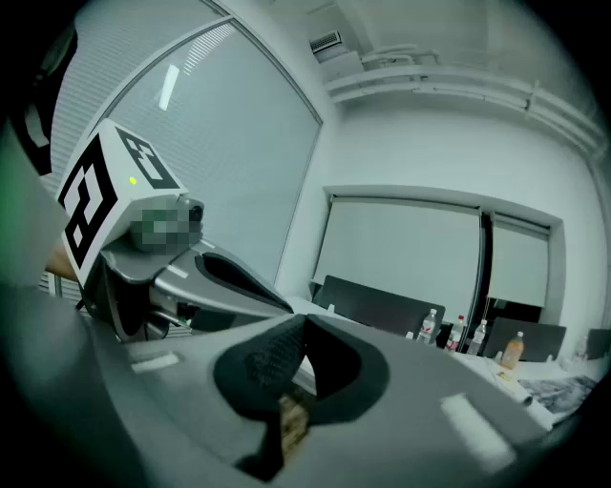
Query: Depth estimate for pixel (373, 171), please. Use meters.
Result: 1.068 meters
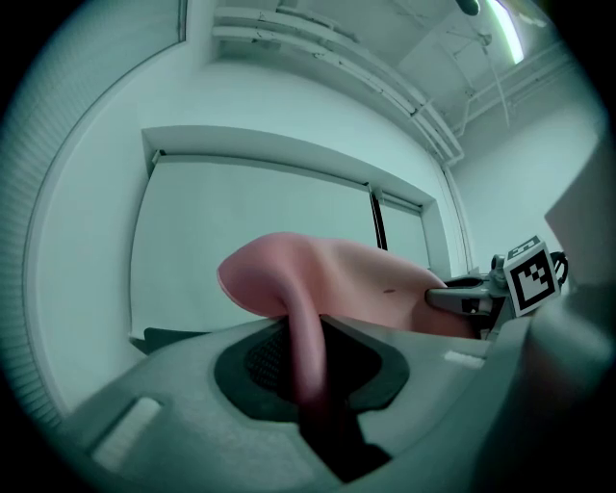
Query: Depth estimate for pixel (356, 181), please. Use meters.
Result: 0.929 meters
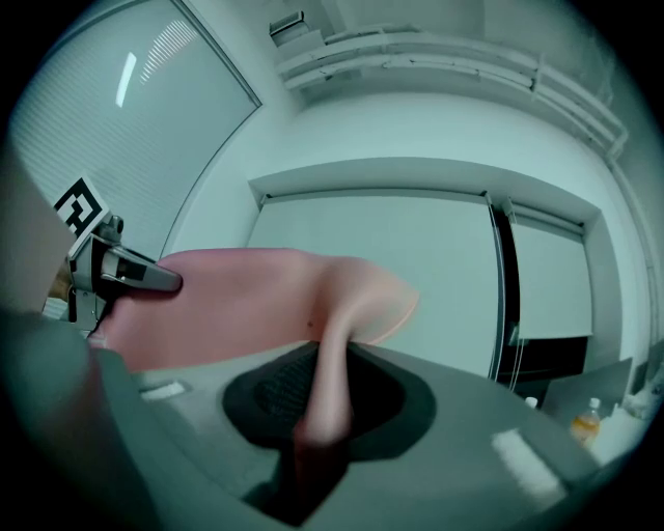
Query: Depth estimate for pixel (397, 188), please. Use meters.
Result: 0.689 meters
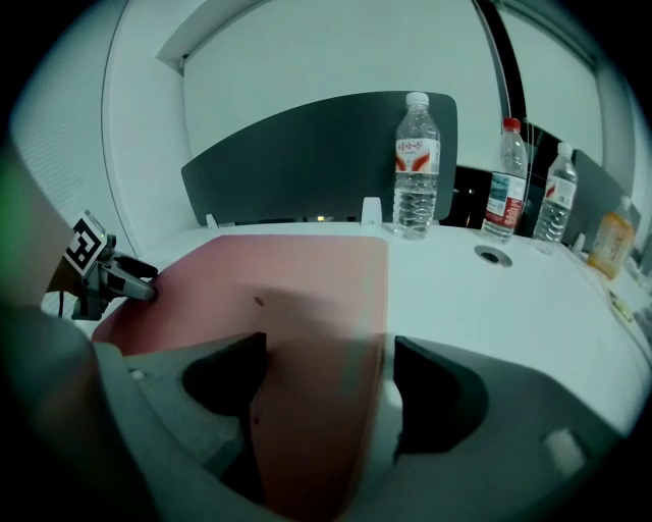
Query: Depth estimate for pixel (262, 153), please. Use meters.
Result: 0.294 meters
